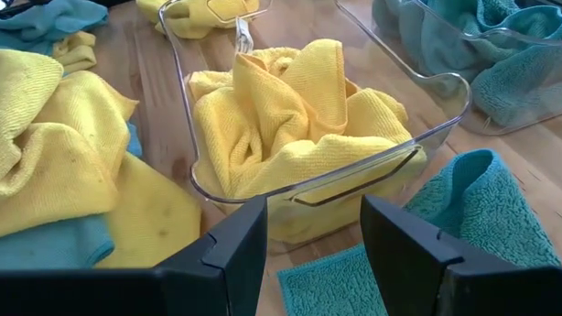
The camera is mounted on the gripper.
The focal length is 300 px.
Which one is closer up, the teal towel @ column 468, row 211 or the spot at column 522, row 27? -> the teal towel @ column 468, row 211
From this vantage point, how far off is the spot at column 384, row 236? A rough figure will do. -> 0.08 m
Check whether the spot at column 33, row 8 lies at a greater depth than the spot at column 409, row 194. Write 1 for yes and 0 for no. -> 1
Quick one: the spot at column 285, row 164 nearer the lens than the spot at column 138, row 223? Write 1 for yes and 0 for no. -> 1
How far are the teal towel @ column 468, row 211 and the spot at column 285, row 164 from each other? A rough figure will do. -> 0.13 m
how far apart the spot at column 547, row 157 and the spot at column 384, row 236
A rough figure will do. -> 0.27 m
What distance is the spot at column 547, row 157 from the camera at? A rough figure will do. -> 0.26 m
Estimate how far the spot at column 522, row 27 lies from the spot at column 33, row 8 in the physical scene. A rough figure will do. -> 0.58 m
